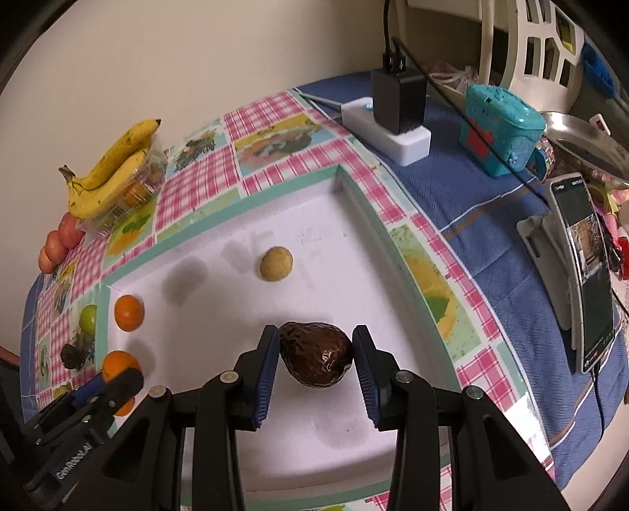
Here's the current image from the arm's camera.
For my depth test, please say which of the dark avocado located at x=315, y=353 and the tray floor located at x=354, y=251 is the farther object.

the tray floor

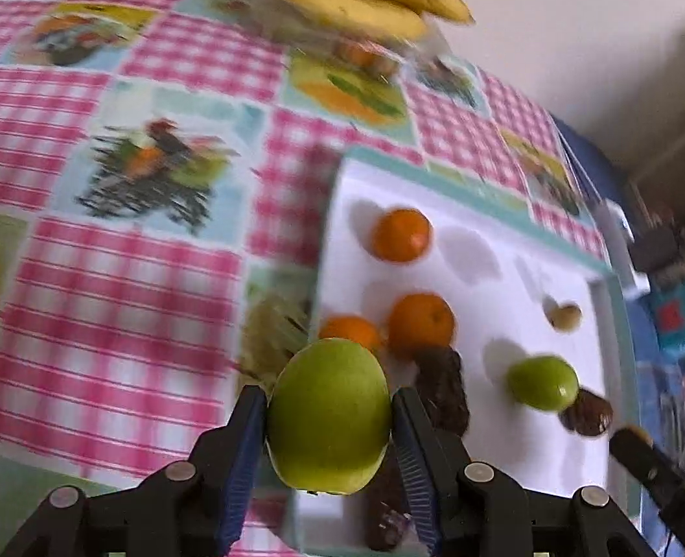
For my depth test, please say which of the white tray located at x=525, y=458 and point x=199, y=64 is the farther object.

point x=199, y=64

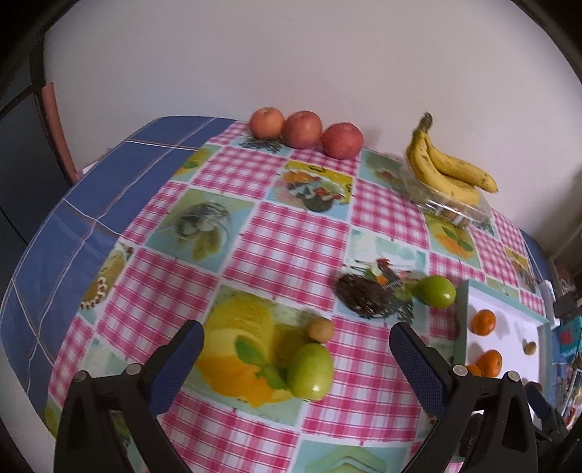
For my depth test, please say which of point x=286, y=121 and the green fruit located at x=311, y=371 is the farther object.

point x=286, y=121

